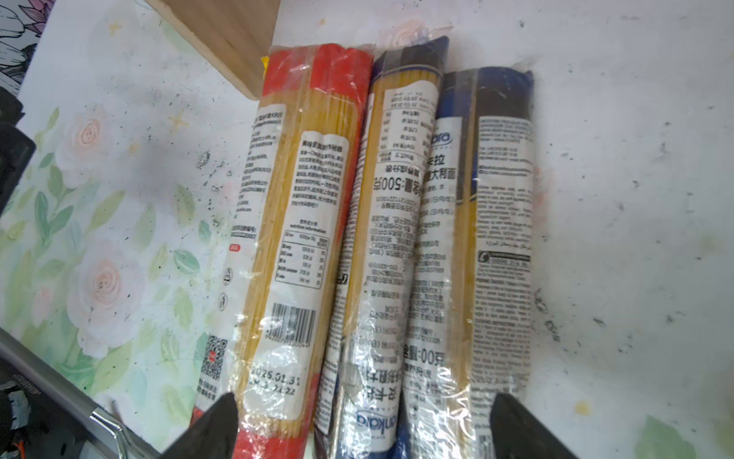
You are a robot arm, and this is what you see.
farther item, the surface at <574, 58> vs the surface at <45, 178> = surface at <45, 178>
the surface at <108, 363> camera distance (inches) = 11.3
est. distance the surface at <574, 58> to the surface at <108, 363> (inches) = 18.5
real distance the surface at <507, 291> to the surface at <45, 178> (inches) = 20.6
the surface at <507, 291>-the surface at <85, 279> closer to camera = surface at <507, 291>
the surface at <53, 166> distance to camera (inches) = 14.5
the surface at <53, 166> → the surface at <85, 279> length (inches) = 6.2
